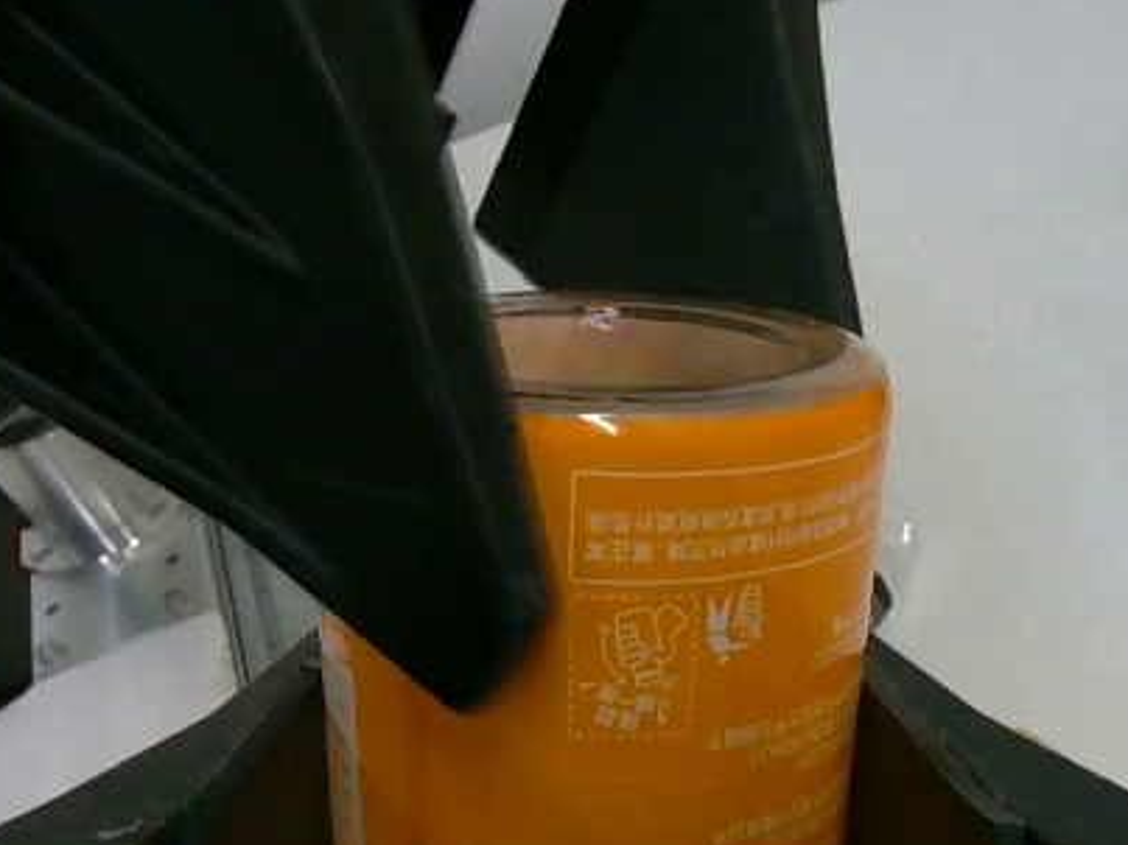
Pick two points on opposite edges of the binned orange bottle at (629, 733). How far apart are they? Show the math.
Actual size ~ 5.6 cm
Edge pixels: (328, 702), (849, 756)
Size in pixels = sqrt((849 - 328)**2 + (756 - 702)**2) = 524 px
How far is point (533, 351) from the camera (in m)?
0.14
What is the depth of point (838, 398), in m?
0.10
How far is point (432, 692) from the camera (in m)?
0.10
